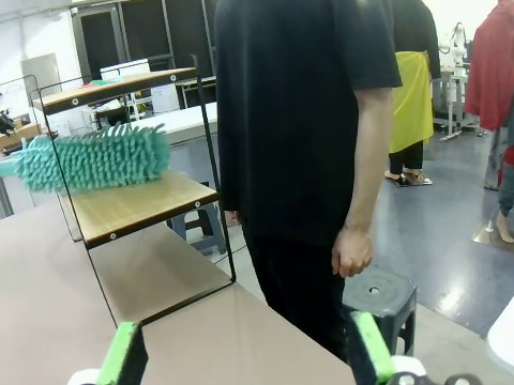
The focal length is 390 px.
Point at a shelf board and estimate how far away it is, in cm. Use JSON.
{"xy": [110, 215], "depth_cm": 54.6}
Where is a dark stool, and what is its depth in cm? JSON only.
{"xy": [379, 293], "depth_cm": 116.3}
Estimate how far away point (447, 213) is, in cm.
227.2
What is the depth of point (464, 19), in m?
4.170
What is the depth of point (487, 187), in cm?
249.1
